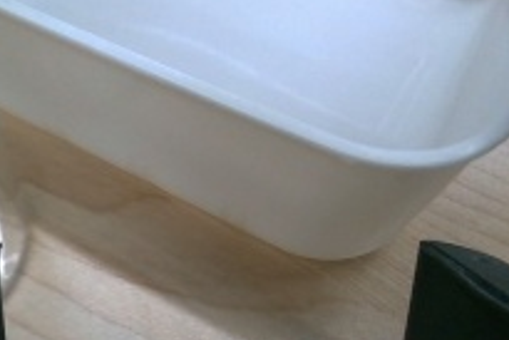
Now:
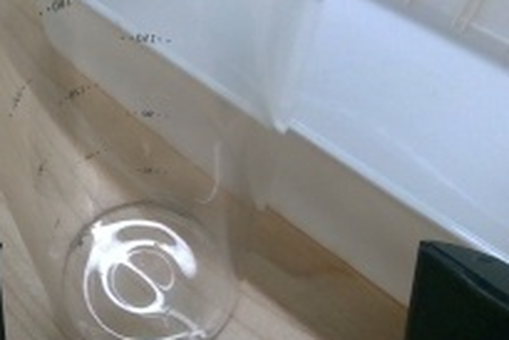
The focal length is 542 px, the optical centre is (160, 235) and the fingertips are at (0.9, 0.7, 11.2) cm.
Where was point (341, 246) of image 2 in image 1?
[153, 170]
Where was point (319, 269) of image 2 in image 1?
[127, 199]
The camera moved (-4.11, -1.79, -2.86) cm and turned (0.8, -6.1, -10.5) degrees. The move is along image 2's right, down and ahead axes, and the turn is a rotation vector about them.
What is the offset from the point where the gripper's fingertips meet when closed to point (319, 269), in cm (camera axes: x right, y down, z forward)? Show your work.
In image 1: (127, 199)
Lens distortion: small
Without the rotation = (127, 199) rotated by (-0.8, 6.1, 10.5) degrees = (191, 206)
Parallax in x = 191 − 319 = -128 px
Pixels from centre = 191 − 160 = 31 px
Depth = (focal length × move right − pixels from centre × move ahead) ÷ parallax = (542 × (-4.11) − 31 × (-2.86)) ÷ (-128) = (-2227.62 − (-88.66)) ÷ (-128) = -2138.96 ÷ (-128) = 16.7 cm
Right of the camera = (x − centre x) × depth ÷ focal length = (319 − 160) × 16.7 ÷ 542 = 4.9 cm
Down from the camera = (y − centre y) × depth ÷ focal length = (269 − 235) × 16.7 ÷ 542 = 1.0 cm
From the fingertips = (right, down, depth) − fingertips = (4.9, 1.0, 16.7) − (0.9, 0.7, 11.2) = (4.0, 0.3, 5.5) cm
Between the fingers? no
